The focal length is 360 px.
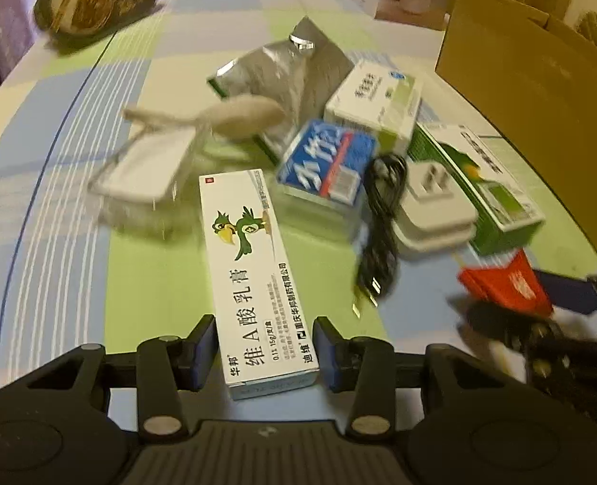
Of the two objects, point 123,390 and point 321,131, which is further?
point 321,131

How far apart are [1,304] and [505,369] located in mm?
304

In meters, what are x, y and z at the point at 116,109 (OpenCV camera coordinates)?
(-0.164, -0.122, 0.278)

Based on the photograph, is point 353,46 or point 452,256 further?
point 353,46

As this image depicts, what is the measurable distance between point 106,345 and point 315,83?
0.779ft

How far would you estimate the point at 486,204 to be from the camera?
212 mm

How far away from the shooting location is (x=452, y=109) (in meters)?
0.344

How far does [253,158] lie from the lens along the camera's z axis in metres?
0.255

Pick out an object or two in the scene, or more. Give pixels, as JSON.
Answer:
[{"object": "clear plastic tray", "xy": [144, 172]}]

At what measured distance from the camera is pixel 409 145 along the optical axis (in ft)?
0.904

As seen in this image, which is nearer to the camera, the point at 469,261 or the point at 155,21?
the point at 469,261

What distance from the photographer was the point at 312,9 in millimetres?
494

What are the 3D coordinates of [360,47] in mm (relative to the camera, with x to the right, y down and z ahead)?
(84, -251, 409)

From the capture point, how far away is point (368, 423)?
2.48 inches

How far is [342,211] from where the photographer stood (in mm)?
199

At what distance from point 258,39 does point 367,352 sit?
0.415m

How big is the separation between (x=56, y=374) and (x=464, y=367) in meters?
0.108

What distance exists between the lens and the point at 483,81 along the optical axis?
32.8 cm
